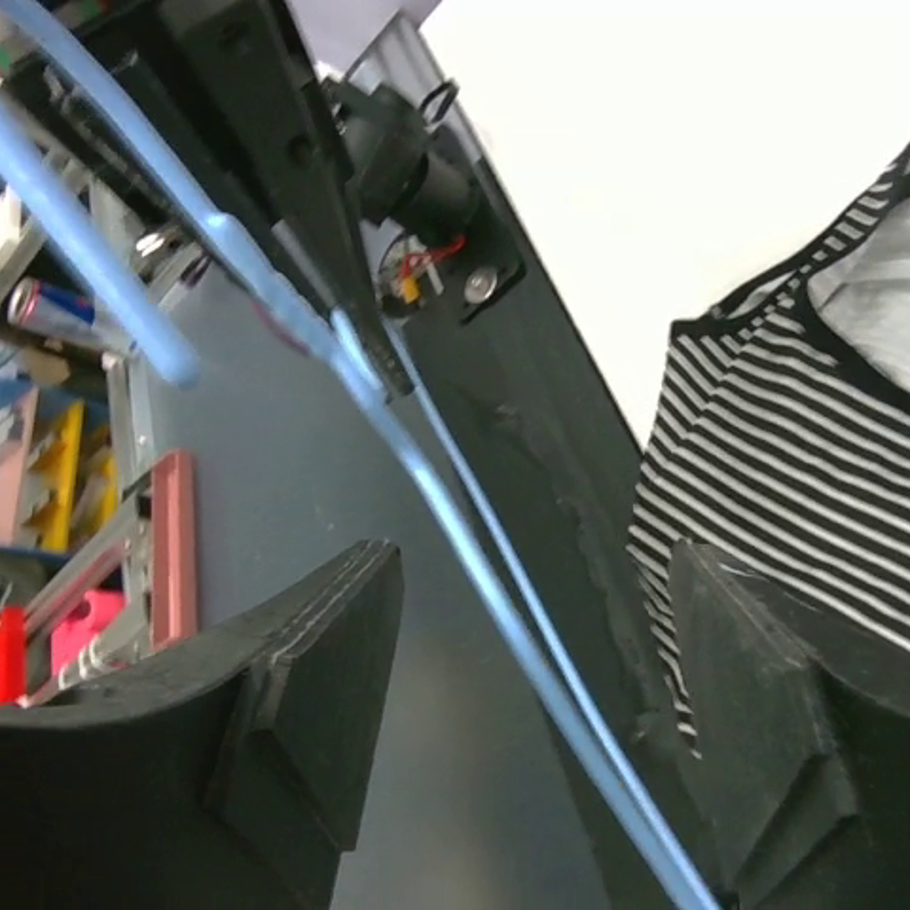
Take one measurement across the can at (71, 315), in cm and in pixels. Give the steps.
Actual size ≈ 5.3 cm
Opposite edges: (65, 337), (78, 294)
Apparent size = √((78 - 65)² + (337 - 294)²) = 45 px
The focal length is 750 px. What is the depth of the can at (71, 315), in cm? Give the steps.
Depth = focal length × actual size / apparent size = 750 × 5.3 / 45 = 88.3 cm
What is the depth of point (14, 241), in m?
1.278
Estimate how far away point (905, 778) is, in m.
0.061
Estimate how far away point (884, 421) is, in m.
0.336
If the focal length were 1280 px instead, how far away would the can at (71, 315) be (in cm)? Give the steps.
Depth = focal length × actual size / apparent size = 1280 × 5.3 / 45 = 150.8 cm
